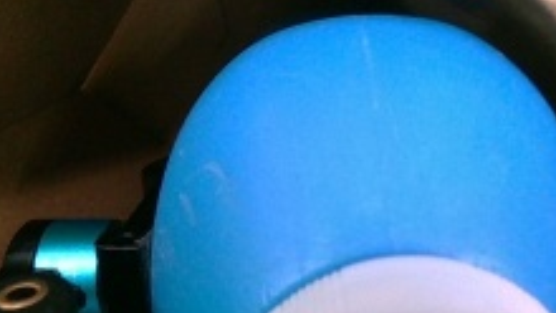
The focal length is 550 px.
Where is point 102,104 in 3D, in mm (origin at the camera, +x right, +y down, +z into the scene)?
(-67, -20, 215)

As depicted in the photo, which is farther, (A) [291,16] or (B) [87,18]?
(A) [291,16]

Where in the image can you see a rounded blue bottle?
(365, 167)

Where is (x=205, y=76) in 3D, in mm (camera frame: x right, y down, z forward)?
(-28, -31, 218)

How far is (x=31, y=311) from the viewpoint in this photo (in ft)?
0.229

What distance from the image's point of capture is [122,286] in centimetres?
8.4

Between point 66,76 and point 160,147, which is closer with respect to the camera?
point 66,76

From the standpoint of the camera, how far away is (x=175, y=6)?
211 mm

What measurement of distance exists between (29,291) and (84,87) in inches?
6.04

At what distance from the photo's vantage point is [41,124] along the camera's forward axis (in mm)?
169

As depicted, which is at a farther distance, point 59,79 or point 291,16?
point 291,16

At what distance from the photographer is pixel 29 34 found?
12.8cm

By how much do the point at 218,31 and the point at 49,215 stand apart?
10.6 centimetres

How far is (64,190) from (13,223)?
0.025m

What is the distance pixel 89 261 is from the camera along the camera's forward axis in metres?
0.084

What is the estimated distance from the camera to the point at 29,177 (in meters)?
0.141

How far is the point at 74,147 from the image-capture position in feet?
0.561
